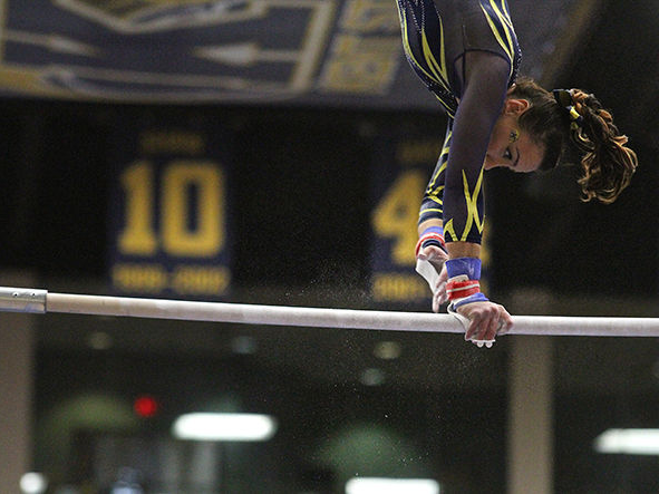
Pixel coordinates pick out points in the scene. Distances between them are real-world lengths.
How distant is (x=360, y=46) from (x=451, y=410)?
4671mm

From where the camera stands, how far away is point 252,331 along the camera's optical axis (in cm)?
1541

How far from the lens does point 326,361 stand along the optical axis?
1395cm

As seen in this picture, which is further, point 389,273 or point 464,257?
point 389,273

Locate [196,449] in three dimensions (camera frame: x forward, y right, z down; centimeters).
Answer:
(1584, -97, 149)

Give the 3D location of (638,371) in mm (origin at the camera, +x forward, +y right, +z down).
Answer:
(15948, 2280, 922)

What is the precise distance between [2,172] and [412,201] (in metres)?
2.79

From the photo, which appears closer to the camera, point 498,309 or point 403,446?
point 498,309

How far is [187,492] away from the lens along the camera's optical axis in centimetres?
1575

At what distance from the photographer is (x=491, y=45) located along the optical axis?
17.3 ft

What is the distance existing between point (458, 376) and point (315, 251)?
2.97 meters

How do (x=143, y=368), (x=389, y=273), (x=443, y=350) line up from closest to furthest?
1. (x=443, y=350)
2. (x=389, y=273)
3. (x=143, y=368)

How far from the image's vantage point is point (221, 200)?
1405 centimetres

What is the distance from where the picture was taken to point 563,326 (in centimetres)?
563

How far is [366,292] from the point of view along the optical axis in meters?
13.3

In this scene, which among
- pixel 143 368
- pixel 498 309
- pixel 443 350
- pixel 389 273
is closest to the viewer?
pixel 498 309

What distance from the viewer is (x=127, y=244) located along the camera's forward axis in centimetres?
1386

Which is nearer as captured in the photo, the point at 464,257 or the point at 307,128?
the point at 464,257

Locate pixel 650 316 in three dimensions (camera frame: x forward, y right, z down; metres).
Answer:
(14.84, 2.21, 0.47)

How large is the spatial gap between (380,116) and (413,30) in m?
8.34

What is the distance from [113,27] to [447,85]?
6311 mm

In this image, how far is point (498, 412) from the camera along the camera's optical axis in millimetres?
15099

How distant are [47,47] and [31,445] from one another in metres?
4.24
